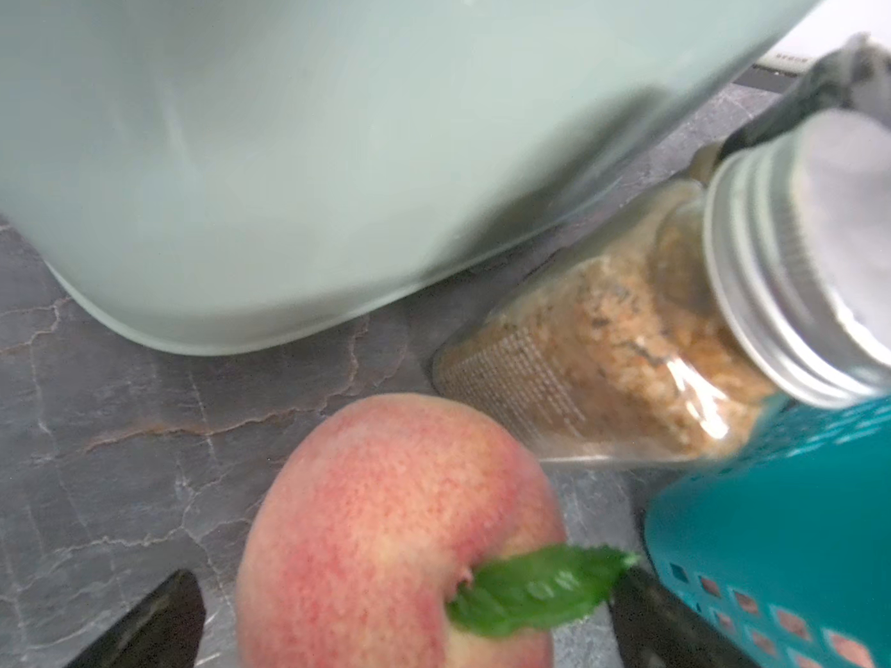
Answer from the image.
**Question:** What is the depth value of the silver-lidded spice jar near (796, 282)?
a: 0.9 in
b: 1.4 in
c: 2.3 in
**Answer:** c

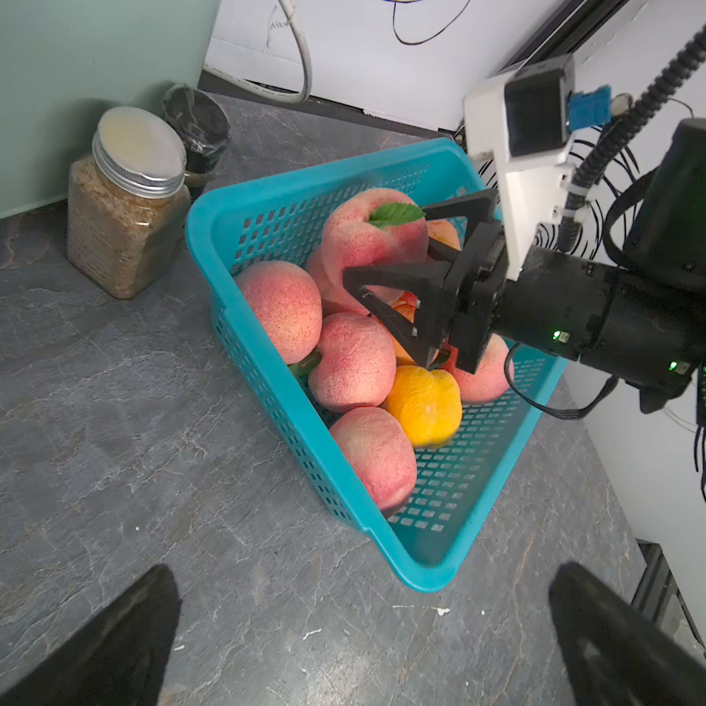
**Question:** What is the depth value of the teal basket near (255, 222)?
a: 4.9 in
b: 10.4 in
**Answer:** b

